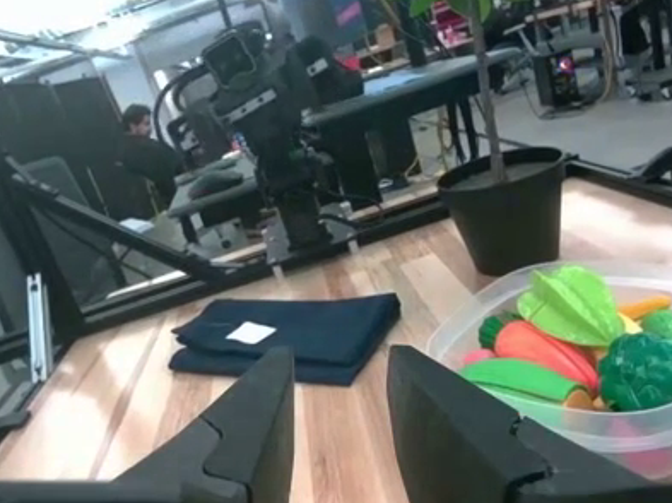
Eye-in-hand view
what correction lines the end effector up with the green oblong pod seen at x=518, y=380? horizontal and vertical right by 118 millimeters / down by 112 millimeters
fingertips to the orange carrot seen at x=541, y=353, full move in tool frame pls right by 145 millimeters / down by 113 millimeters / forward by 210 millimeters
